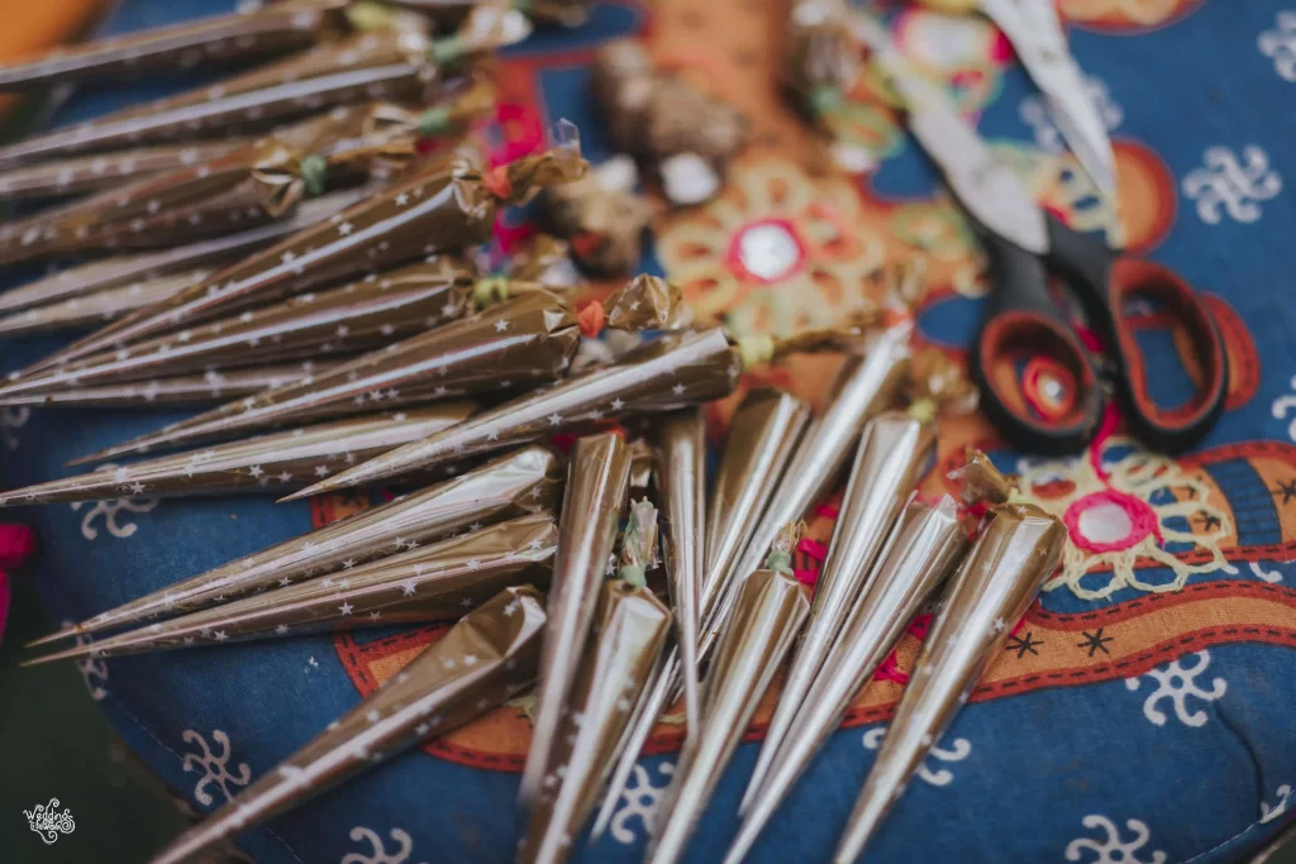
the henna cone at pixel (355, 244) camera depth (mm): 316
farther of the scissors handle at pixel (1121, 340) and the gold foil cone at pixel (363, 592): scissors handle
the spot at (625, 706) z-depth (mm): 266
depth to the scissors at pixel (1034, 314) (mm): 333
